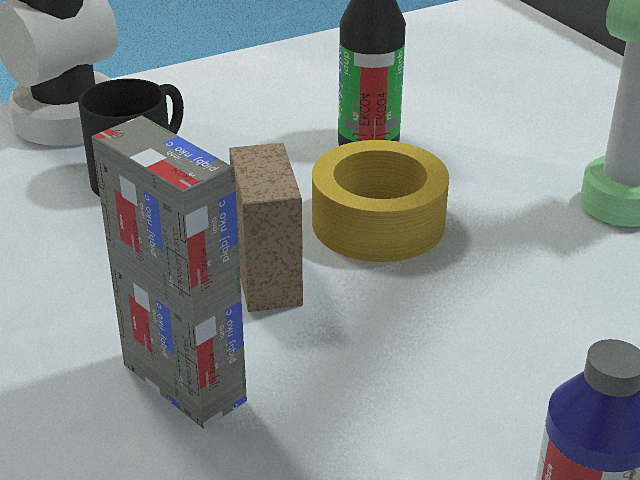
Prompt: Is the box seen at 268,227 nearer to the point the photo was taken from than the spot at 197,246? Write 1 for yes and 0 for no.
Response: 0

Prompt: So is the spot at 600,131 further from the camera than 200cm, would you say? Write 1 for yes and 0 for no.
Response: 0

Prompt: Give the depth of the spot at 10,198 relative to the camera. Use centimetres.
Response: about 89.4cm

